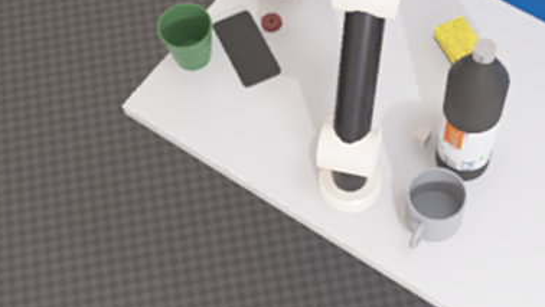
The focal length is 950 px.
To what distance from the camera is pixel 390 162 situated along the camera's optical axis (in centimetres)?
152.9

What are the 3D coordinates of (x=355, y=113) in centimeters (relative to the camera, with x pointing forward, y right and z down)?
(133.1, 11.7, -5.7)

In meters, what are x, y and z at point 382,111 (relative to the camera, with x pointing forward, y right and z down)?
(1.574, 0.184, -0.070)

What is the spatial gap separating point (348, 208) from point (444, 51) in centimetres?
34.0

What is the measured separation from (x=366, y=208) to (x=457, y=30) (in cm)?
35.4

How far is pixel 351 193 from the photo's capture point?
146.9 cm

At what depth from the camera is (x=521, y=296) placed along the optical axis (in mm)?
1403

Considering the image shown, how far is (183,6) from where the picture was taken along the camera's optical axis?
1.605 metres

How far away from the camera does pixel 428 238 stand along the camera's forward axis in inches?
56.94

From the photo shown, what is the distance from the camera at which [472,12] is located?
165.4 centimetres

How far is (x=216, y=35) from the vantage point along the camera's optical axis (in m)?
1.666

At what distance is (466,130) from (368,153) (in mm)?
146

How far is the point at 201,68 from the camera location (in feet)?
5.386
